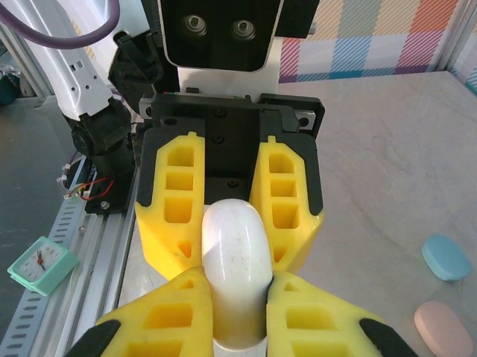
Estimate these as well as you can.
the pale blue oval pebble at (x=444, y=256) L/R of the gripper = right
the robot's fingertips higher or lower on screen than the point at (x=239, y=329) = higher
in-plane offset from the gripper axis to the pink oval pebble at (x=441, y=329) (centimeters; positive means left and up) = -22.5, -21.6
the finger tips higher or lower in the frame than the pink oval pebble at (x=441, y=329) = higher
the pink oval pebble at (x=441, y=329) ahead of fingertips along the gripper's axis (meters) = 0.147
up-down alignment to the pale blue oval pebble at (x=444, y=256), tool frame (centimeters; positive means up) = -18.2
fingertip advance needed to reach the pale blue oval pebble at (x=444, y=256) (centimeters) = 22.4
